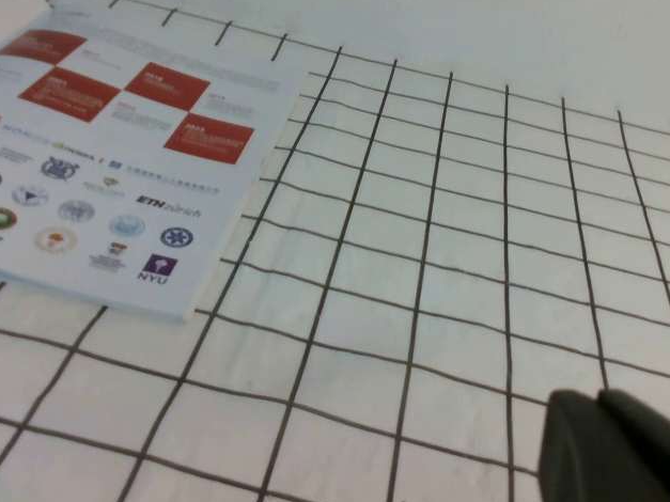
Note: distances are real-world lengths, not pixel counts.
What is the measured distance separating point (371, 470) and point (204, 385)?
0.080m

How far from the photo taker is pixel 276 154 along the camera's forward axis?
1.387ft

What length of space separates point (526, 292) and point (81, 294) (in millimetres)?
239

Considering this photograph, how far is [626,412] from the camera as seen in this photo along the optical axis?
0.103m

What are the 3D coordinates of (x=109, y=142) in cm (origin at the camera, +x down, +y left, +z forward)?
(-6.5, 13.6, 38.8)

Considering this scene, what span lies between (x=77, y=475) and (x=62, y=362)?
0.176ft

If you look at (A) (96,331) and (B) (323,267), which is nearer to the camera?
(A) (96,331)

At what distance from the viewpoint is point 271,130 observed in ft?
1.453

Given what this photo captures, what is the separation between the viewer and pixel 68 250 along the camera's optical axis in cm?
31.9

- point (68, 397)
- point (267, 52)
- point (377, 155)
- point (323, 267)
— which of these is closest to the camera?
point (68, 397)

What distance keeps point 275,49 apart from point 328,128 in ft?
0.399

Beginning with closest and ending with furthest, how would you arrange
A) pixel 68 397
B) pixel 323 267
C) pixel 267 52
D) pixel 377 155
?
1. pixel 68 397
2. pixel 323 267
3. pixel 377 155
4. pixel 267 52

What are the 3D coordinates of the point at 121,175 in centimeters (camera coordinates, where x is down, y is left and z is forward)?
(-4.3, 12.2, 36.9)

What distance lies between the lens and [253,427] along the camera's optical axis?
270 mm

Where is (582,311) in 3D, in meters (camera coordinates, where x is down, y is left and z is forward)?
(0.034, -0.141, 0.368)

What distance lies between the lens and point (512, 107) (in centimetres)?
54.0

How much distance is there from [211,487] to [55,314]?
4.30 inches

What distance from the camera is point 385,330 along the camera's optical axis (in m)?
0.326

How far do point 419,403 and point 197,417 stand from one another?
0.332ft

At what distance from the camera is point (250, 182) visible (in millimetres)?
393

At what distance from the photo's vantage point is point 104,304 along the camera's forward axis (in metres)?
0.300

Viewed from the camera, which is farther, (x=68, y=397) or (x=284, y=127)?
(x=284, y=127)
